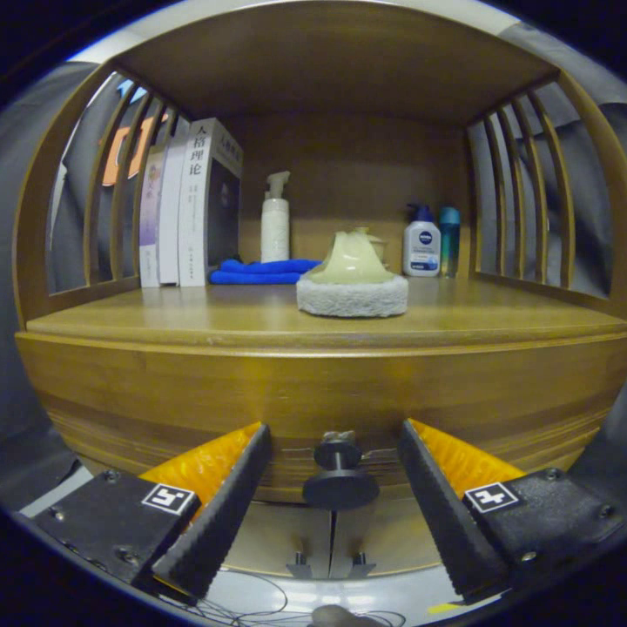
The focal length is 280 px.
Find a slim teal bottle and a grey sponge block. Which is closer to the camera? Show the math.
Slim teal bottle: pixel (449, 214), depth ≈ 41.4 cm
Grey sponge block: pixel (325, 299), depth ≈ 15.7 cm
Compare the depths: 15.7 < 41.4
Closer: grey sponge block
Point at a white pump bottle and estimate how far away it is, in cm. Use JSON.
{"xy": [275, 207], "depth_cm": 39.4}
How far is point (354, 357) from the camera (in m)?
0.12
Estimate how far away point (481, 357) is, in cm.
12.7
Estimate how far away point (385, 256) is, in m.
0.46
